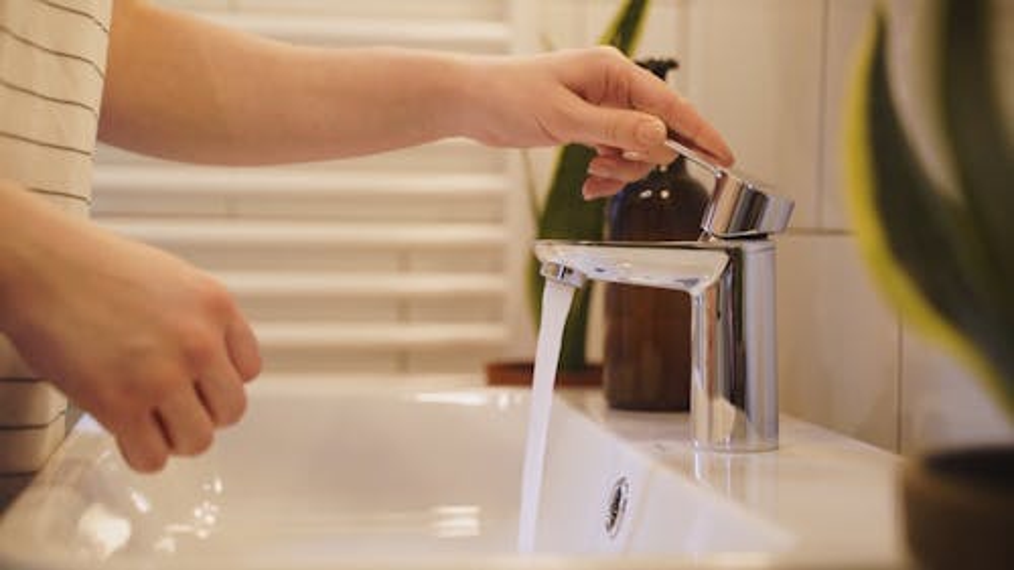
Tell which is farther away: the chrome faucet at (714, 305) or the soap dispenser bottle at (652, 311). -> soap dispenser bottle
What depth would a depth sensor at the camera report for the faucet handle at (737, 201), in m? Just the number. -> 0.922
Out of the spot at pixel (915, 276) and the spot at pixel (763, 19), which one is the farther away? -> spot at pixel (763, 19)
Where along the depth axis is the spot at pixel (317, 110), counting from the camera, in m? Just the number. -> 1.111
Measure the straight-line distance from the soap dispenser bottle at (652, 311) to the chrome faucet at (714, 305). [m] Just the number. -> 0.171
